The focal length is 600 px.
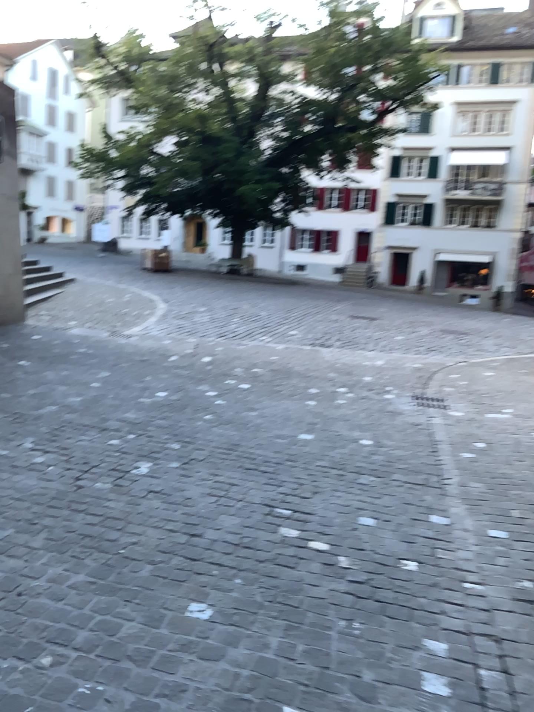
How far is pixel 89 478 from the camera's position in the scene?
11.3 feet

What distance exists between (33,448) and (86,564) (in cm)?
156

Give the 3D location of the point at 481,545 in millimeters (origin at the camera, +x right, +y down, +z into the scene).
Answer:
(1114, 1019, 3096)

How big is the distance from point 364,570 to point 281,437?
1.84 metres

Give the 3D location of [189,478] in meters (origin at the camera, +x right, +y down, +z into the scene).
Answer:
(-0.46, 0.78, 3.60)

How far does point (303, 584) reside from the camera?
8.40 feet

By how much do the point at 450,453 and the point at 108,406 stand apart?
2.72 m

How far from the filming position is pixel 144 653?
6.63 ft

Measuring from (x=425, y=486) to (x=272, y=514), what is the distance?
3.88ft

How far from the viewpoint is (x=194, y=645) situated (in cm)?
209

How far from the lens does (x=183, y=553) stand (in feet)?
8.85

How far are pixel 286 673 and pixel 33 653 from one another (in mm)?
837

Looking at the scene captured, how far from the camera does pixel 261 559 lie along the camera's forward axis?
2.72 metres

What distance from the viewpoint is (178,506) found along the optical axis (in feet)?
10.5

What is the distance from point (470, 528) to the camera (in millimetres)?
3287

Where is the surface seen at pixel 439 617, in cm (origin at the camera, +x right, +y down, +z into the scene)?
(70, 109, 242)

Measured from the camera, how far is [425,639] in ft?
7.43
